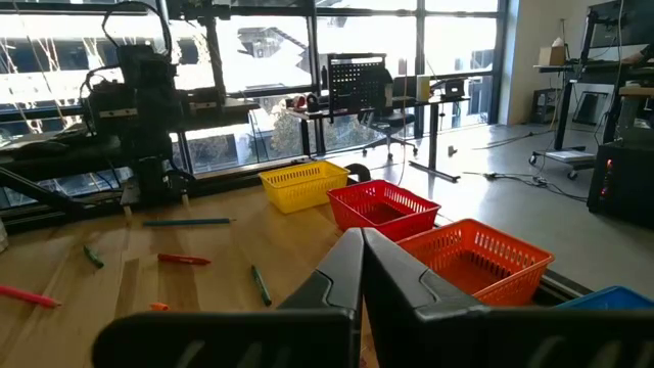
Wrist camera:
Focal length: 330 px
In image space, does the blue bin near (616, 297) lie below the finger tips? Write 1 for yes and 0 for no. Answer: 1
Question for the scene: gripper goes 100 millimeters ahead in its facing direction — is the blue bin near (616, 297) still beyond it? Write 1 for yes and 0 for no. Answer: 1
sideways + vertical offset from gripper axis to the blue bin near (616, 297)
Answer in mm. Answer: Right: 251 millimeters / down: 149 millimeters
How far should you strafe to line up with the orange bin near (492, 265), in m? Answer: Right: 0.175 meters
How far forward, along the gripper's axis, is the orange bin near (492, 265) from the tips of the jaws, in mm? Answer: ~234 millimeters
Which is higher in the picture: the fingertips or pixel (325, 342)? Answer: The fingertips
